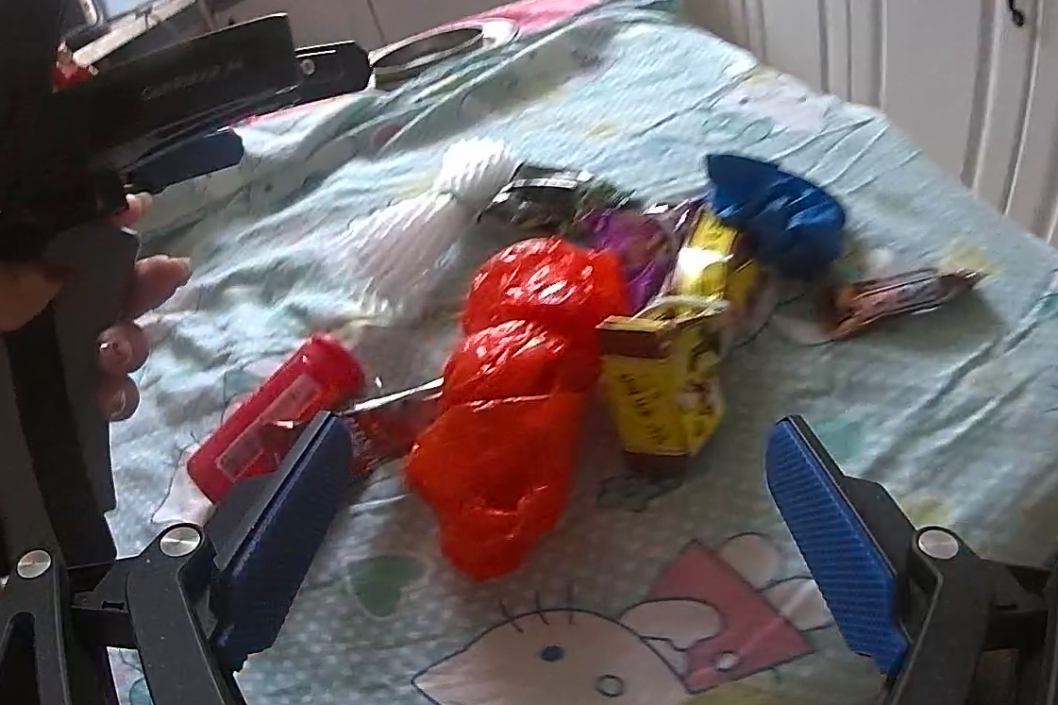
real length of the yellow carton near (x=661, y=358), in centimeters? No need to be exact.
6 cm
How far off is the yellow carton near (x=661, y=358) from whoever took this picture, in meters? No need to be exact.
0.17 m
